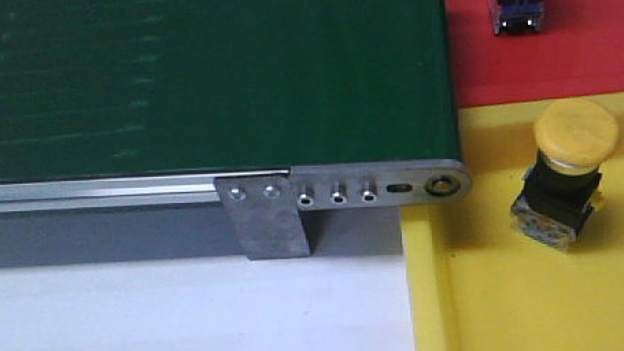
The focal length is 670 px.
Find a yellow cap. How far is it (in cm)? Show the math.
Pixel: (576, 132)
Edges: (548, 107), (602, 161)
Size in pixels = sqrt((602 - 548)^2 + (161 - 107)^2) = 76 px
Real size ≈ 3.6 cm
Depth = focal length * real size / size in pixels = 670 * 3.6 / 76 = 31.7 cm
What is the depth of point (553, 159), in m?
0.295
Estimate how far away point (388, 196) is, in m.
0.311
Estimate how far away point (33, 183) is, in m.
0.298
